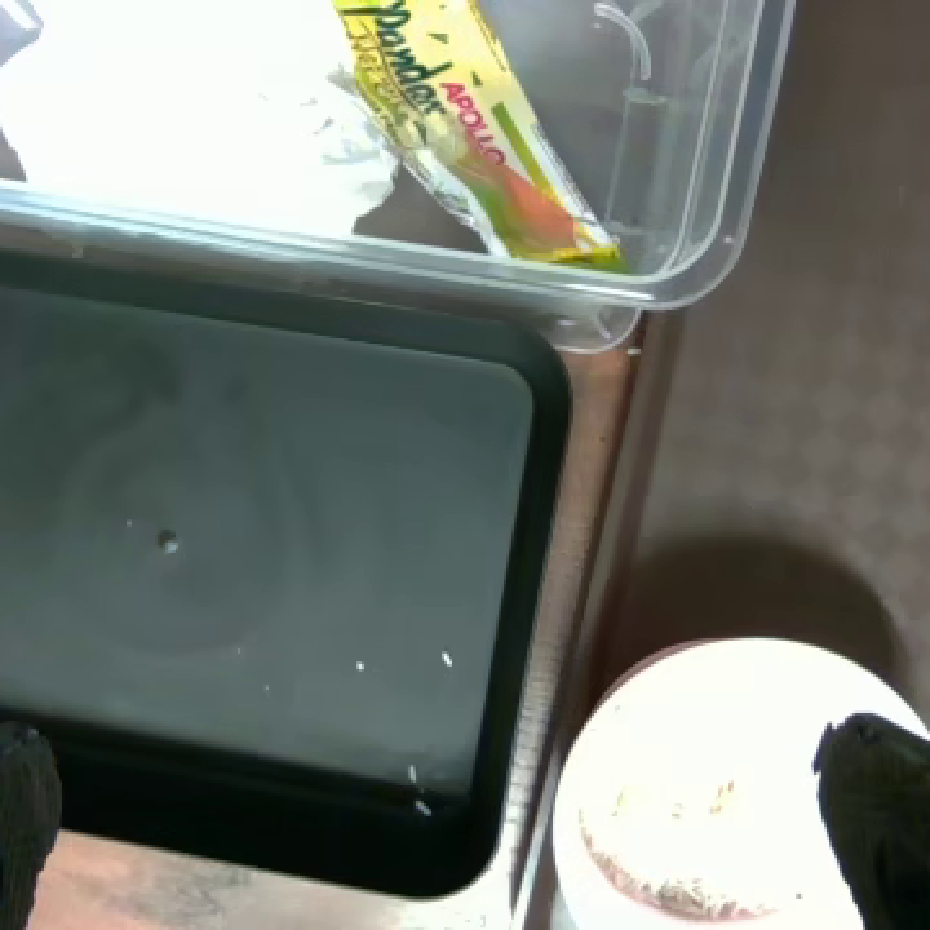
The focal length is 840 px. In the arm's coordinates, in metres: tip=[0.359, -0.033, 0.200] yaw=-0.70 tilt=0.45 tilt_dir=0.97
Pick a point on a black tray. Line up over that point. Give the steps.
Black tray: pixel (145, 507)
Spot straight below the gripper: (454, 555)
Offset right in the picture ≈ -0.114 m
Offset up in the picture ≈ 0.015 m
Picture right, in the arm's axes = (cos(yaw), sin(yaw)) = (cos(-0.70), sin(-0.70)) = (0.765, -0.644)
Picture up, in the arm's axes = (-sin(yaw), cos(yaw)) = (0.644, 0.765)
Move = offset right × picture right + offset up × picture up = -0.114 × (0.765, -0.644) + 0.015 × (0.644, 0.765) = (-0.078, 0.085) m
Goal = tip + move = (0.359, -0.033) + (-0.078, 0.085) = (0.281, 0.052) m
Length of the move = √((-0.078)² + 0.085²) = 0.115 m
Lined up before moving (within 0.02 m)? 0.115 ≥ 0.02, so no
